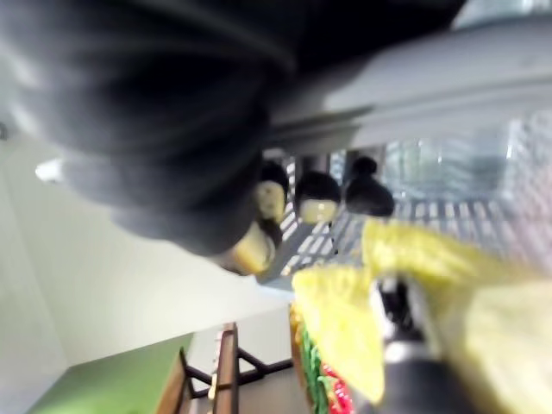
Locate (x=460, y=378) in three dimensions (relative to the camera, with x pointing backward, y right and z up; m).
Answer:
(-0.081, 0.060, -0.050)

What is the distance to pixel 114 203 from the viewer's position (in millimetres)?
60

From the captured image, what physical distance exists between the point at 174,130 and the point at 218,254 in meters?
0.041

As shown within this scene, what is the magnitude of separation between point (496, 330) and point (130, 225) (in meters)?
0.117

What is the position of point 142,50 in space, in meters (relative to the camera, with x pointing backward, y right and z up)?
(-0.042, -0.020, 0.027)

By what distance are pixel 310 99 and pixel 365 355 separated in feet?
0.334

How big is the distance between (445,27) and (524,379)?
0.100m

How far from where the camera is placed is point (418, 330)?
81 millimetres

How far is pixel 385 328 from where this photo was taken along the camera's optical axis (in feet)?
0.282

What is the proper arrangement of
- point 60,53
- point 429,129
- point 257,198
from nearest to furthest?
1. point 60,53
2. point 429,129
3. point 257,198

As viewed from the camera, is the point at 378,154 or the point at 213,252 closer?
the point at 213,252

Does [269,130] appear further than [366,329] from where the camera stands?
No

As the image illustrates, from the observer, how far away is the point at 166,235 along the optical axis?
0.224 feet

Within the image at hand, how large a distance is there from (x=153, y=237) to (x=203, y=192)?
0.82 inches

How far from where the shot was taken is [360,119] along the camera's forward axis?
66 mm

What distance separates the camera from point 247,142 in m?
0.062

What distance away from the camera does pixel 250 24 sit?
0.047 meters

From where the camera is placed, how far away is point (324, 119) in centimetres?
6.6

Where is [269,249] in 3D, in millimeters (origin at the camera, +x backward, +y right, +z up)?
(-100, 0, -13)

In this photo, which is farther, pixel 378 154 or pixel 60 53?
pixel 378 154

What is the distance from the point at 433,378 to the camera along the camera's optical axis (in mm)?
72

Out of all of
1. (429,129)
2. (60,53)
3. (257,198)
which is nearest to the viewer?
(60,53)

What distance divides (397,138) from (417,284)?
0.179ft
